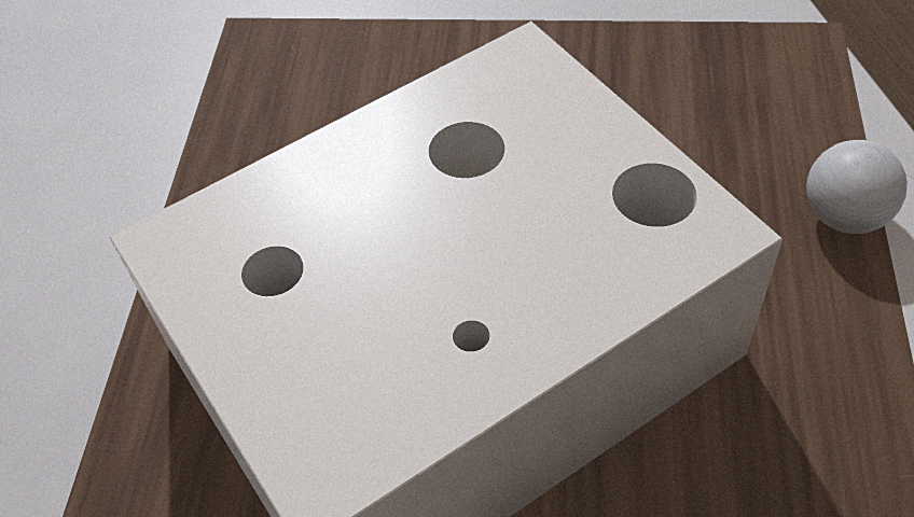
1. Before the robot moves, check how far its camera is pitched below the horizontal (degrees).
53 degrees
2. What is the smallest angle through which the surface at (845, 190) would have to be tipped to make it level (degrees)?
52 degrees
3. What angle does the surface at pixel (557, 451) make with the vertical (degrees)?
0 degrees
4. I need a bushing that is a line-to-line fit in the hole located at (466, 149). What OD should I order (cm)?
2.9 centimetres
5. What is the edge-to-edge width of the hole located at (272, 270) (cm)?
2.2 centimetres
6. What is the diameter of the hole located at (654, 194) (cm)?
3.0 centimetres
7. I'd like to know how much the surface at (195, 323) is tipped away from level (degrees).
0 degrees
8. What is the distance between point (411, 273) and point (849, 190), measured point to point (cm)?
19.0 centimetres
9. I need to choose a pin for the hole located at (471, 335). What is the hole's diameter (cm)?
1.2 centimetres
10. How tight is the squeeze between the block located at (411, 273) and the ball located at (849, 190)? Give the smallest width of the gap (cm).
6.4 centimetres
